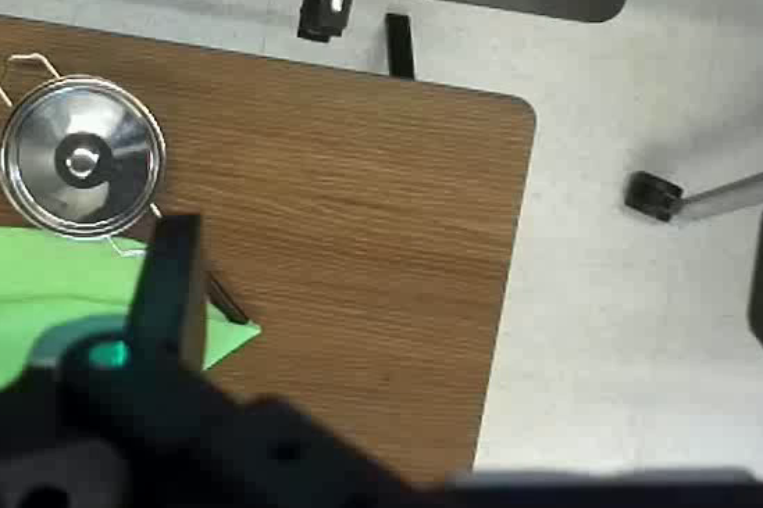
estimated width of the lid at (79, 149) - 0.102m
